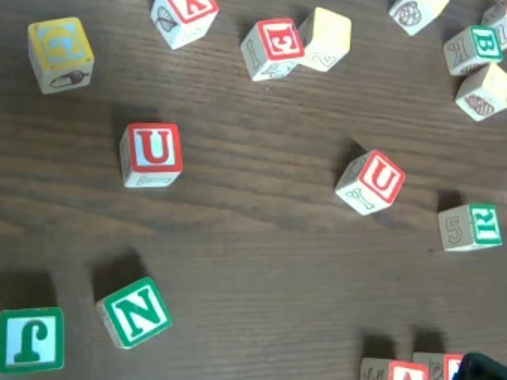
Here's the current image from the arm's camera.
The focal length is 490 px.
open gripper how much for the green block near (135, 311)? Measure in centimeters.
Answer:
About 3.1 cm
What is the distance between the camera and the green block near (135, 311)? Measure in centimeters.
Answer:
About 25.6 cm
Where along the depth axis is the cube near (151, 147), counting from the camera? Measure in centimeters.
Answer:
About 28.1 cm
